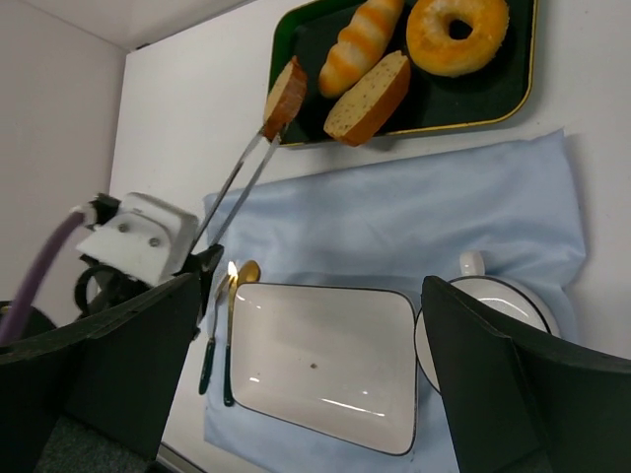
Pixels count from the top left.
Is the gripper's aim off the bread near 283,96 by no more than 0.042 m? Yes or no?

no

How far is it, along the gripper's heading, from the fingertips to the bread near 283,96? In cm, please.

27.7

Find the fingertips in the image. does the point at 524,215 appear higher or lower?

higher

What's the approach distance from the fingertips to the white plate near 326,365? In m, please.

0.083

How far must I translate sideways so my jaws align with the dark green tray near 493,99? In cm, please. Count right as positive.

15.9

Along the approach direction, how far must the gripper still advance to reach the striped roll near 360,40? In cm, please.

33.5

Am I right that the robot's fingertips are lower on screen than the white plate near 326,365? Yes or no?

no

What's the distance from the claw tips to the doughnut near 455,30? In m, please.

0.333

